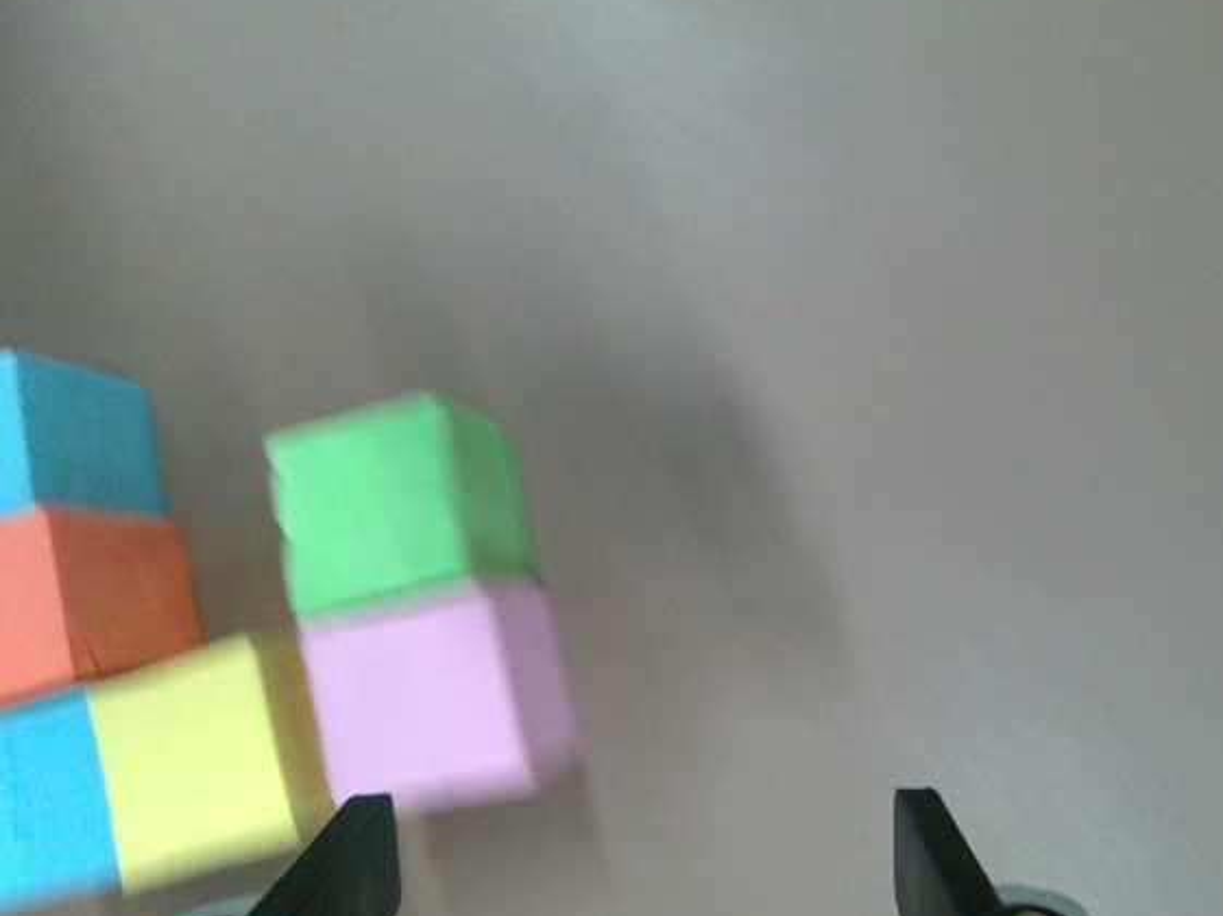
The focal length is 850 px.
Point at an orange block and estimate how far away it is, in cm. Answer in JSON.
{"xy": [99, 603], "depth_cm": 28.9}
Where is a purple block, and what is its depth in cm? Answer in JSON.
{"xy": [443, 701], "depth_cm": 24.5}
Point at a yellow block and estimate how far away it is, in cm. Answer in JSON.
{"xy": [206, 733], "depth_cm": 25.8}
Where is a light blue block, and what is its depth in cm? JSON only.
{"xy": [75, 426], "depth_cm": 30.5}
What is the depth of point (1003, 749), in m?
0.286
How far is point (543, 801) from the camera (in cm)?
30.3
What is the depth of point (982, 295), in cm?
30.5
